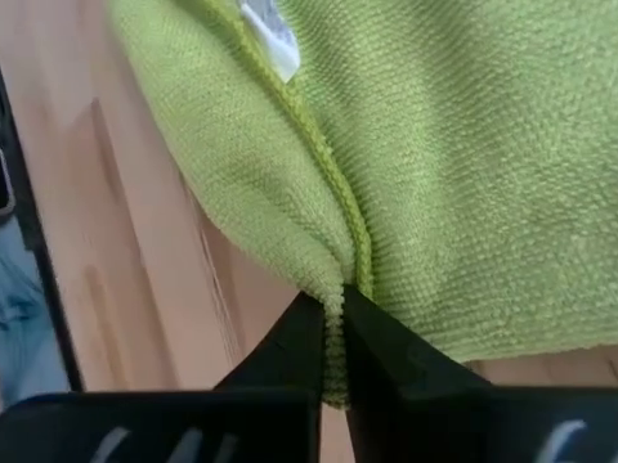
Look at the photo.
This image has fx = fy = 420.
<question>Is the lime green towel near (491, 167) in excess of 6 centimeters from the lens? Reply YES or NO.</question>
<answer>YES</answer>
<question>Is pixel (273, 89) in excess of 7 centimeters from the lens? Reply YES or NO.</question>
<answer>YES</answer>
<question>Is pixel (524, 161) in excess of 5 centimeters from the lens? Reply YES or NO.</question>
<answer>YES</answer>
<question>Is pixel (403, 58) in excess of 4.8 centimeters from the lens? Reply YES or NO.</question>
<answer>YES</answer>
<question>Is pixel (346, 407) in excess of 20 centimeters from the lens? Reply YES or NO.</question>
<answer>NO</answer>
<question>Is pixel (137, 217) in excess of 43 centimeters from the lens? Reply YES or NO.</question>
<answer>NO</answer>
